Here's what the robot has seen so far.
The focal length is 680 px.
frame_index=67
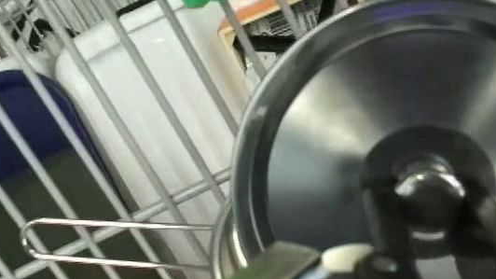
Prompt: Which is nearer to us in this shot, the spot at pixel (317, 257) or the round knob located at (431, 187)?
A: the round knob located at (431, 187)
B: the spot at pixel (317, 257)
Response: B

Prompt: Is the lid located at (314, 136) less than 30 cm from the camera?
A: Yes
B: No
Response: A

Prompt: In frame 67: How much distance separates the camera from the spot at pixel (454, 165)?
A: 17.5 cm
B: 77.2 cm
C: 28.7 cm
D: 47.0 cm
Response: A

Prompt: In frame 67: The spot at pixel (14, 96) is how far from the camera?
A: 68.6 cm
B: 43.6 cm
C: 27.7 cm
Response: A

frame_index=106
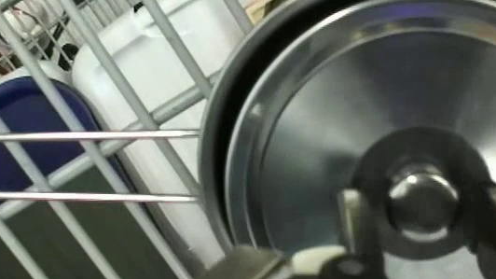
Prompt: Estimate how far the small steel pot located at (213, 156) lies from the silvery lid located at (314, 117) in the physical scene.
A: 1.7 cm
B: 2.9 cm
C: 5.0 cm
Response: B

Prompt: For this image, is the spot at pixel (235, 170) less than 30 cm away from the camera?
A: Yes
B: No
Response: A

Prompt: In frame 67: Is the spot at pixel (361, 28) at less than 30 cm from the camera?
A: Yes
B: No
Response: A

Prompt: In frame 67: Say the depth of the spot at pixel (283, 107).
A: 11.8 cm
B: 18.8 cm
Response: B

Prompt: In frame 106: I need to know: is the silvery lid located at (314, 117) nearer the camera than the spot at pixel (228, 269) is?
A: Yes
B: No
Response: B

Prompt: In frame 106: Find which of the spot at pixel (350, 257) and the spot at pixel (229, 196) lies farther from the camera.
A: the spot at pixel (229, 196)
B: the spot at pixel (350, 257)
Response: A

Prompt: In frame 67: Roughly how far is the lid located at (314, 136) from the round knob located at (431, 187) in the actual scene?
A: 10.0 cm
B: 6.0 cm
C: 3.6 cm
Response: C

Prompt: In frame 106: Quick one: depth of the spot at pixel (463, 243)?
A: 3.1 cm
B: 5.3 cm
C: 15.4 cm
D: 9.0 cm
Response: C

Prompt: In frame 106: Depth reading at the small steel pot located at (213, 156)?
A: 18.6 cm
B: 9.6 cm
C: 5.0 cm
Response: A

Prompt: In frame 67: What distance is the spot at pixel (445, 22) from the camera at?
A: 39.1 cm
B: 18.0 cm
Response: B

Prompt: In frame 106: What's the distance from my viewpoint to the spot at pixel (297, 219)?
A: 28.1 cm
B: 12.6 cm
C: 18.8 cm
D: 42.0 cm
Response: C

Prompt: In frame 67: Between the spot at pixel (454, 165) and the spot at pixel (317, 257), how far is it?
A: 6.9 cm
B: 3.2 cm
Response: A

